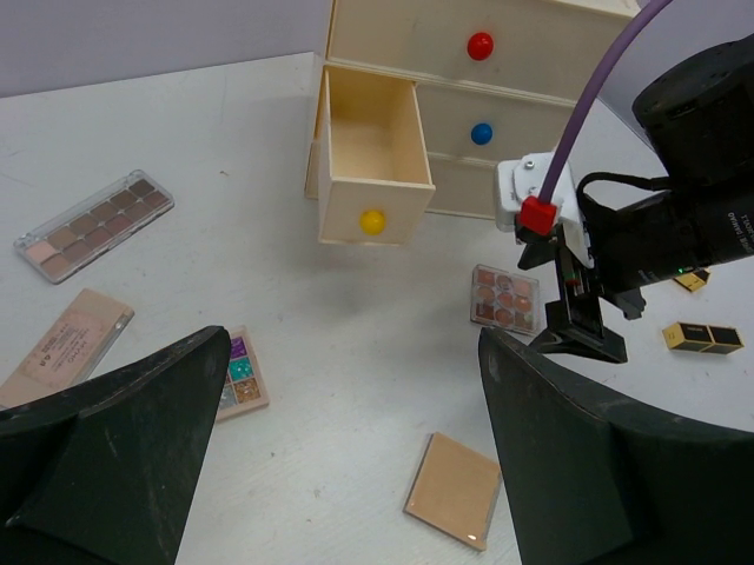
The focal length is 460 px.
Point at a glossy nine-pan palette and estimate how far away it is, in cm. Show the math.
Position in the image: (506, 297)
Edges: (470, 292), (537, 307)
Span in pixels = √((537 − 470)² + (307 − 292)²) = 69 px
Physical span ≈ 7.4 cm
Distance from the camera = focal length × physical span ÷ span in pixels = 460 × 7.4 ÷ 69 = 49.3 cm
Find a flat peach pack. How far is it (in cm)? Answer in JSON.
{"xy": [65, 347], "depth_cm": 35.6}
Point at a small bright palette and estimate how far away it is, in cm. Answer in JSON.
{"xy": [239, 371], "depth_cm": 38.1}
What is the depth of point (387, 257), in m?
0.48
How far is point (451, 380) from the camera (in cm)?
42.2
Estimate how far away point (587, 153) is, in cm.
63.9
